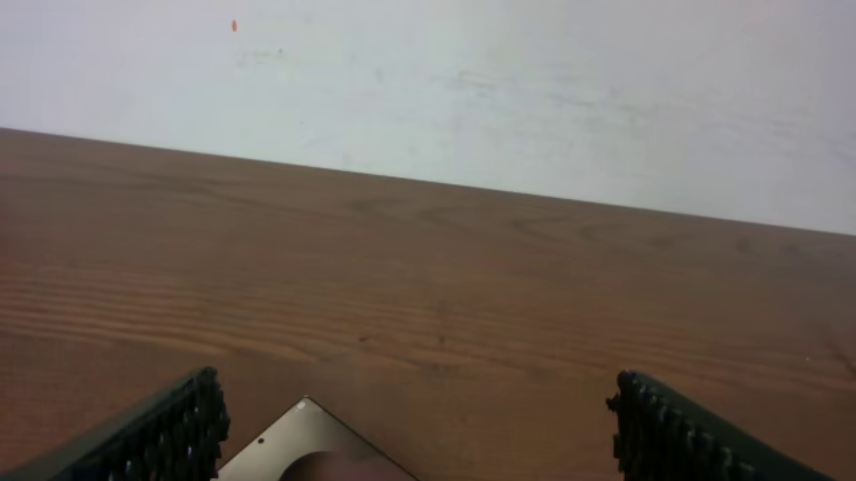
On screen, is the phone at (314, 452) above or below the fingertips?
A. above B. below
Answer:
B
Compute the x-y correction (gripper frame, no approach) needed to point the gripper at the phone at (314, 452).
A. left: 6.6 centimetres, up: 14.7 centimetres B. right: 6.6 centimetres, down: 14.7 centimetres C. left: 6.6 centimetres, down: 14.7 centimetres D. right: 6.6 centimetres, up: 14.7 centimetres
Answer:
C
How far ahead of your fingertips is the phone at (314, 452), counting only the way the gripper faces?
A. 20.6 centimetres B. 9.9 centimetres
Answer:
B
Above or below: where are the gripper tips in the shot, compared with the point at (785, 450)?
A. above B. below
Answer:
A
